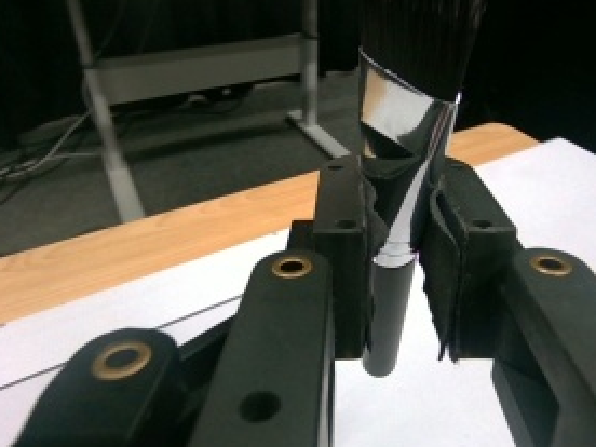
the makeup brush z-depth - 8.3 centimeters
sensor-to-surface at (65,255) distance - 42.2 centimeters
